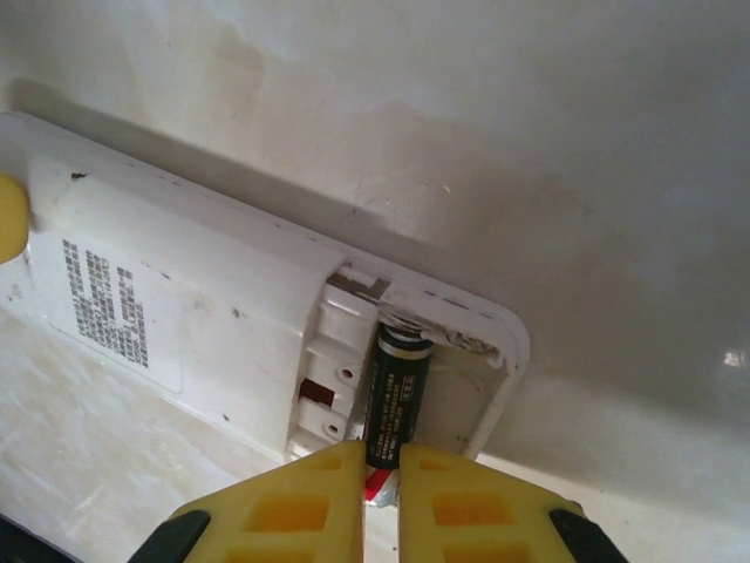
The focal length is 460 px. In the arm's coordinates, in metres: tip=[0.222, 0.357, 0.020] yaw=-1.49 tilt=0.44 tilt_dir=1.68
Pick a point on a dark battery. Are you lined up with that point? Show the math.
Dark battery: at (400, 364)
Spot straight below the gripper: (399, 424)
Error right in the image ≈ 0.004 m
Error up in the image ≈ 0.026 m
Image right, in the arm's axes = (cos(yaw), sin(yaw)) = (cos(-1.49), sin(-1.49)) = (0.081, -0.997)
Image up, in the arm's axes = (-sin(yaw), cos(yaw)) = (0.997, 0.081)
Move = error right · image right + error up · image up = 0.004 · (0.081, -0.997) + 0.026 · (0.997, 0.081) = (0.026, -0.002) m
Target = tip + move = (0.222, 0.357) + (0.026, -0.002) = (0.248, 0.355) m
Length of the move = √(0.026² + (-0.002)²) = 0.026 m
Lined up (within 0.02 m)? 0.026 ≥ 0.02, so no
